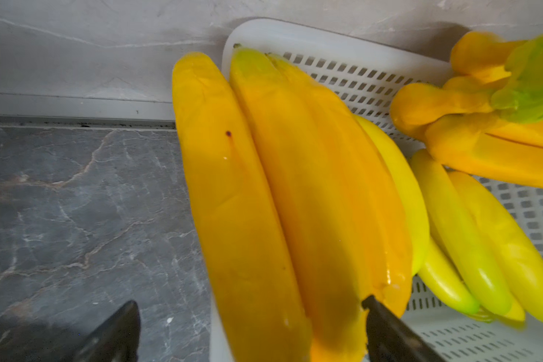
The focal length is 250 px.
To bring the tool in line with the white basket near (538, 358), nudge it right.
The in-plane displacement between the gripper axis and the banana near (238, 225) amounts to one centimetre left and three centimetres up.
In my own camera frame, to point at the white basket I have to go down.
